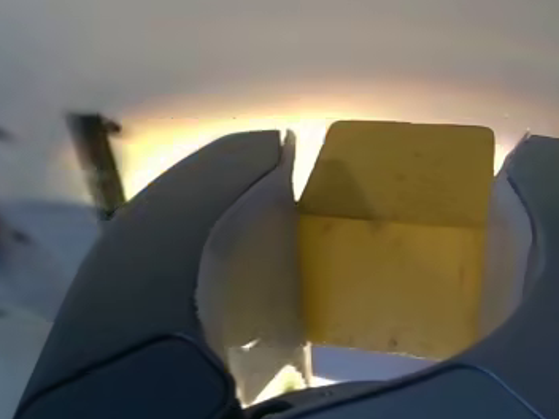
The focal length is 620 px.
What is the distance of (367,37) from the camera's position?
0.265m

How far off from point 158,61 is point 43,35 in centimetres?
5.5

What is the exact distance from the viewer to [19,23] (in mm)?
286

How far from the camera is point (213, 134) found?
30.4 cm

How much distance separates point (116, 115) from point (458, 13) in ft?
0.547

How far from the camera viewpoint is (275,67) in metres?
0.279

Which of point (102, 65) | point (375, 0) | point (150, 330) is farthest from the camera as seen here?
point (102, 65)

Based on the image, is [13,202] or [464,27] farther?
[13,202]

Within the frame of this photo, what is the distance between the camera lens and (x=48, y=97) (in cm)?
30.6

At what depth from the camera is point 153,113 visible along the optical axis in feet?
0.992

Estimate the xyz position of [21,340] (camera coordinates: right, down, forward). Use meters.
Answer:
(-0.170, 0.086, 0.415)

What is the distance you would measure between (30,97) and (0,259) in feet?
0.382

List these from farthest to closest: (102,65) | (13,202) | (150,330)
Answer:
(13,202) > (102,65) > (150,330)

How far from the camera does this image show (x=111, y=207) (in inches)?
13.37

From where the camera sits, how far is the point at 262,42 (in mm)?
273

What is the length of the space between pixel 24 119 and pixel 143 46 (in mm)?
80

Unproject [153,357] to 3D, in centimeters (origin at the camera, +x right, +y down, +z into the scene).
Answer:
(-1.5, 1.7, 7.2)

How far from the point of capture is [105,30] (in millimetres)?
282

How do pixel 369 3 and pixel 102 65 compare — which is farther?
pixel 102 65

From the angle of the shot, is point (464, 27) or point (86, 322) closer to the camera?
point (86, 322)

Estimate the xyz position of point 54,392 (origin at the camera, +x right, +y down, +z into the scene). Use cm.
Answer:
(-2.5, 2.1, 7.1)

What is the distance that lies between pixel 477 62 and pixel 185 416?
0.770 feet
